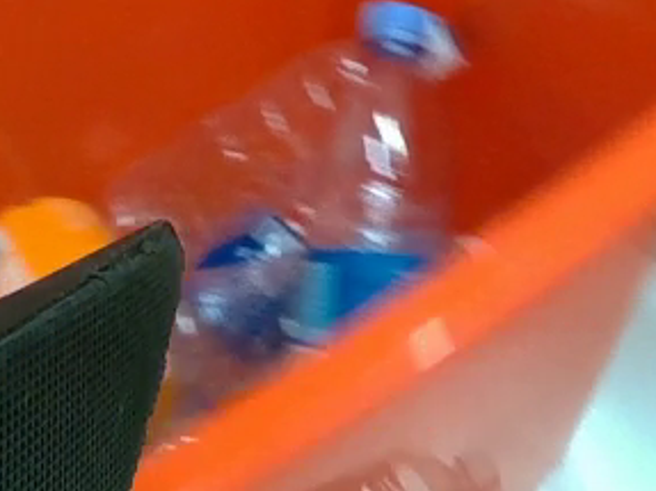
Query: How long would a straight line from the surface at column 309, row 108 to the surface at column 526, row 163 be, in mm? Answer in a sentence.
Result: The distance separating the surface at column 309, row 108 and the surface at column 526, row 163 is roughly 109 mm.
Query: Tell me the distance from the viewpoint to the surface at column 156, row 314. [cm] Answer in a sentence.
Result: The camera is separated from the surface at column 156, row 314 by 14.7 cm.
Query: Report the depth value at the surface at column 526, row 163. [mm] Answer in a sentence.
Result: The z-distance from the camera to the surface at column 526, row 163 is 431 mm.
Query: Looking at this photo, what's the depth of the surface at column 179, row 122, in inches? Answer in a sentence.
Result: From the viewpoint of this photo, the surface at column 179, row 122 is 19.7 in away.
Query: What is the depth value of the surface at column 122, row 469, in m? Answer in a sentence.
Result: The distance from the camera to the surface at column 122, row 469 is 0.135 m.
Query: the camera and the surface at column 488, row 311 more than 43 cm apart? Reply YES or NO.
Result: NO
